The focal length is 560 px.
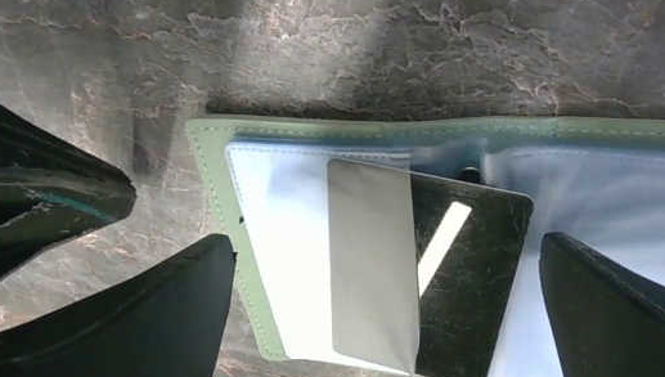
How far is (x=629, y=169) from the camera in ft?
0.428

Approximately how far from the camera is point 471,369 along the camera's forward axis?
0.573ft

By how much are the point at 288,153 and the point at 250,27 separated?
36 mm

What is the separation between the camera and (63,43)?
6.59 inches

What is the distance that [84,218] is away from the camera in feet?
0.549

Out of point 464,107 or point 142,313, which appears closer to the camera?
point 142,313

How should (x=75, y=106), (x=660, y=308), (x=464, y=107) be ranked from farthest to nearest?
(x=75, y=106) > (x=464, y=107) > (x=660, y=308)

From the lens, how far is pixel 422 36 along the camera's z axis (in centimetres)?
13.1

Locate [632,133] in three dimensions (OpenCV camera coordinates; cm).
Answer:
(7.3, -1.3, 12.7)

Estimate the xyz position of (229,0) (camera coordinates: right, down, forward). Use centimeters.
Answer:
(-2.5, -4.7, 14.2)

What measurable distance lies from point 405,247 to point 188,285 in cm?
6.1

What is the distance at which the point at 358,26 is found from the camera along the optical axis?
0.135m

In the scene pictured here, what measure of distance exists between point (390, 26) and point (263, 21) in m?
0.033

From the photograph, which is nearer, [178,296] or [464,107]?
[178,296]

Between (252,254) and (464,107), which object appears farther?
(252,254)

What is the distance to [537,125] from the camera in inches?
5.26

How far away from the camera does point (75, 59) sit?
0.557ft

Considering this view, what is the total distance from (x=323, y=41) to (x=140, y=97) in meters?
0.063

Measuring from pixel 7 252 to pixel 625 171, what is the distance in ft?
0.532

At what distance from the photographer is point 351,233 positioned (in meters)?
0.161

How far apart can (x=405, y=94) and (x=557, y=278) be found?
6.0 cm

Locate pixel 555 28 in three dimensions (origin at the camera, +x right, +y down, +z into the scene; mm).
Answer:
(50, -36, 119)

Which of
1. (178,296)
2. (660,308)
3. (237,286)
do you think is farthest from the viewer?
(237,286)
